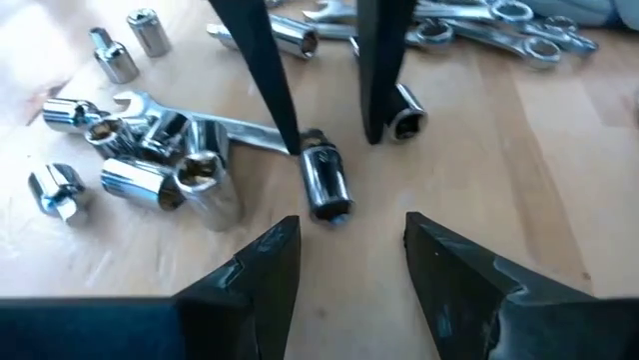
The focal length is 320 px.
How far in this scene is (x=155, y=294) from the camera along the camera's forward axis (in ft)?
0.322

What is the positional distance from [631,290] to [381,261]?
0.073 meters

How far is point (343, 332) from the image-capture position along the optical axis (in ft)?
0.299

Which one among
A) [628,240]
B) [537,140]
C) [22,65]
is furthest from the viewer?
[22,65]

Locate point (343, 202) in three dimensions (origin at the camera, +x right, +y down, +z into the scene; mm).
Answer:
(8, 7, 103)

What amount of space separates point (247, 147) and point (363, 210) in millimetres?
52

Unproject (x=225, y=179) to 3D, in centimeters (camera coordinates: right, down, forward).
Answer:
(-2.8, 0.0, 9.9)

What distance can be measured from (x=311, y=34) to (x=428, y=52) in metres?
0.060

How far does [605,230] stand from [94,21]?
0.280 m

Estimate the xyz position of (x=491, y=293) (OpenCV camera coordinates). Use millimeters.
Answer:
(33, 22, 62)

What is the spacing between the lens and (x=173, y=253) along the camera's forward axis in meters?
0.105

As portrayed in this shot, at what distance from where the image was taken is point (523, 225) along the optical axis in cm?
10.9

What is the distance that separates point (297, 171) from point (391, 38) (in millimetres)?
55

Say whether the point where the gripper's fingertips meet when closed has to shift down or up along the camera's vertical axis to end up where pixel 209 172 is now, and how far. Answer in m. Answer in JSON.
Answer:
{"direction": "up", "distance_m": 0.021}

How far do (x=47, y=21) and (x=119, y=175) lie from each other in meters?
0.176

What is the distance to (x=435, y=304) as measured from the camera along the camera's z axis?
8.4cm

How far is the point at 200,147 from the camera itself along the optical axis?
0.368 feet

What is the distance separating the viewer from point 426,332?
93 mm

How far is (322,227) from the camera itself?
0.109 m

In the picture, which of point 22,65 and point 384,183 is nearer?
point 384,183

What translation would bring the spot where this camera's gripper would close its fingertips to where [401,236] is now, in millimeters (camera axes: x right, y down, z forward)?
(18, 1, 1)

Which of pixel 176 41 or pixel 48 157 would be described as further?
pixel 176 41

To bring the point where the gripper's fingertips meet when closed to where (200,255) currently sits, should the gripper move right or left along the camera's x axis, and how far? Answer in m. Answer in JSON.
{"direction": "left", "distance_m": 0.048}

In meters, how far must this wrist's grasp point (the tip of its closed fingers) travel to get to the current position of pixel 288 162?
0.037

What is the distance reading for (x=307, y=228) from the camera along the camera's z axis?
0.109 m

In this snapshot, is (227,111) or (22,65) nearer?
(227,111)

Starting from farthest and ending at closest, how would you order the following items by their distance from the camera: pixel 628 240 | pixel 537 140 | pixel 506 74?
pixel 506 74 > pixel 537 140 > pixel 628 240
